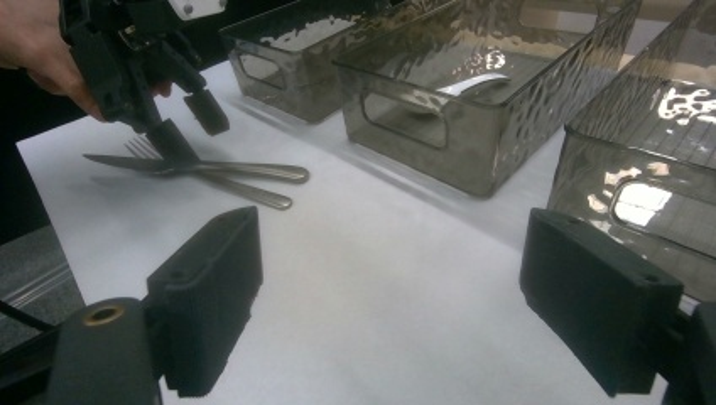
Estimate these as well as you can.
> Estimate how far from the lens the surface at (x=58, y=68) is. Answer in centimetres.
25.6 cm.
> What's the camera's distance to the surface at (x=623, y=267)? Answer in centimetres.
6.9 cm.
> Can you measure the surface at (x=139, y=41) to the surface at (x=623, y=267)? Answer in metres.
0.319 m.
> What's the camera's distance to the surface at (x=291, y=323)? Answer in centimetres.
21.4 cm.
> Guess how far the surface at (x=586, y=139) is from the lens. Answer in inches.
7.2 in.
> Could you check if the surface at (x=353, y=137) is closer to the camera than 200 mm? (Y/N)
N.
